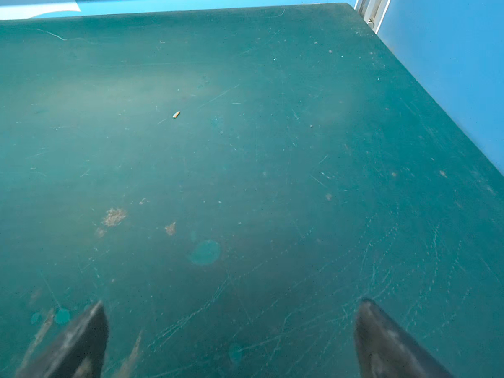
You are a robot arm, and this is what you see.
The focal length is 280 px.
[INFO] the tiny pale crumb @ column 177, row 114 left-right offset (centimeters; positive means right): -4.5
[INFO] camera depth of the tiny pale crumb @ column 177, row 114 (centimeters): 26.0
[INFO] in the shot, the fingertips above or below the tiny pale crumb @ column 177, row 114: below
